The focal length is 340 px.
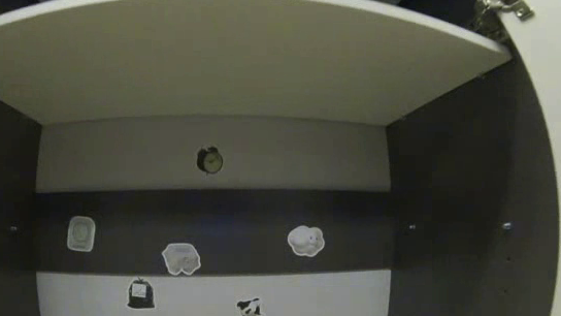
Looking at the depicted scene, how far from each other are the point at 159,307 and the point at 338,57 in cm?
36.0

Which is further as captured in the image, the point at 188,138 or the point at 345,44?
the point at 188,138

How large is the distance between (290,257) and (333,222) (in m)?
0.074

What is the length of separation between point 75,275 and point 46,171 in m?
0.158

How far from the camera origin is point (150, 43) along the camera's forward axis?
23.9 cm

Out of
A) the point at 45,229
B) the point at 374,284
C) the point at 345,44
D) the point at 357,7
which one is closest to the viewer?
the point at 357,7

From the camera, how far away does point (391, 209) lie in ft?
1.382

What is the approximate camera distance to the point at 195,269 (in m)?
0.352

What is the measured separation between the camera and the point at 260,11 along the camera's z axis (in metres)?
0.214

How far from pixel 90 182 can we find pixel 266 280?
0.258 m

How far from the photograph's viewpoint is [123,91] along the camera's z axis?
0.317 metres

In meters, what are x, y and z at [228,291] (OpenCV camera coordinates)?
(-0.059, 0.176, 0.351)

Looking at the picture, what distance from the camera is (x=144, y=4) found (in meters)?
0.189

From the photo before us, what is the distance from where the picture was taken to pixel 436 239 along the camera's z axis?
0.320m

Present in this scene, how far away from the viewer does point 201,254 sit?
35.8cm

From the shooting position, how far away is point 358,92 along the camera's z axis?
35.0cm

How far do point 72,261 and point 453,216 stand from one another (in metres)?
0.438

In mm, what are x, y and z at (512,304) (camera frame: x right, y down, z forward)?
(195, 113, 194)

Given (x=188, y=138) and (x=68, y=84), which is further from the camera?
(x=188, y=138)

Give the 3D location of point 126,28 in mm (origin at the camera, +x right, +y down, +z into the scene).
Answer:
(-106, -117, 211)

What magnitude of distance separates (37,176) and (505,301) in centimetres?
53.5

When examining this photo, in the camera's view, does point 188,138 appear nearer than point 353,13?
No

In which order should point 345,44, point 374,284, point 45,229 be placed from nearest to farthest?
1. point 345,44
2. point 45,229
3. point 374,284
